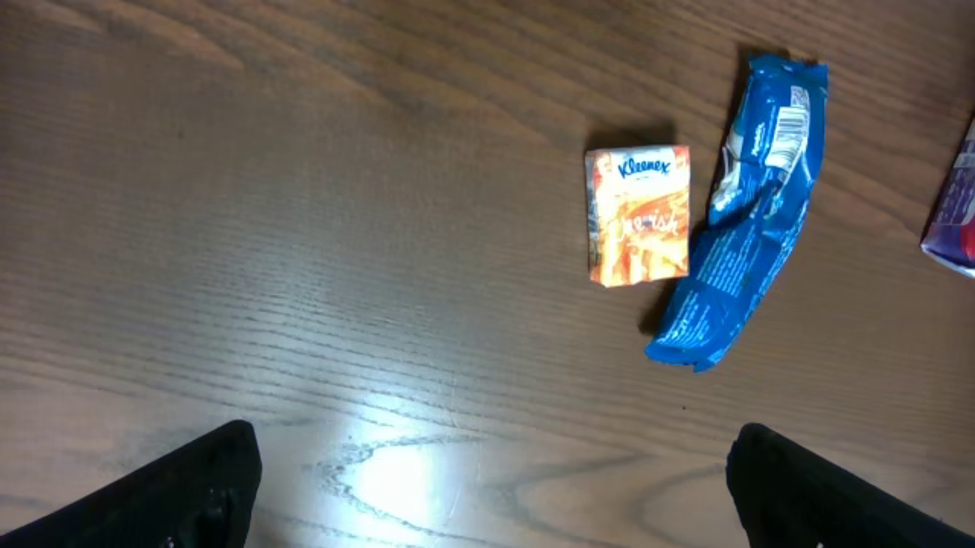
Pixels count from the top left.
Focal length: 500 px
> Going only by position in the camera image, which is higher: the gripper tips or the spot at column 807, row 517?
the gripper tips
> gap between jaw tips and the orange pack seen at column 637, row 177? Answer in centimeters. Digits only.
20.0
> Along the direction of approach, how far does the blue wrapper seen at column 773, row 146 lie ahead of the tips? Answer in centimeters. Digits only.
20.3
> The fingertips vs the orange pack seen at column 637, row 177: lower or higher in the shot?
lower
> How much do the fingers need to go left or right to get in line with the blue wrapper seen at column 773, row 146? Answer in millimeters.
right: 155
